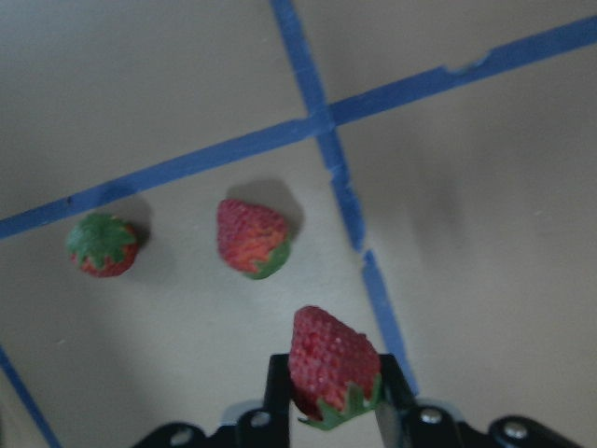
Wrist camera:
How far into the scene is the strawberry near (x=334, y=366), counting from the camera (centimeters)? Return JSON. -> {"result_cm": 12.6}
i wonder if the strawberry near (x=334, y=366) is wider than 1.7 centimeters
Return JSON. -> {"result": true}
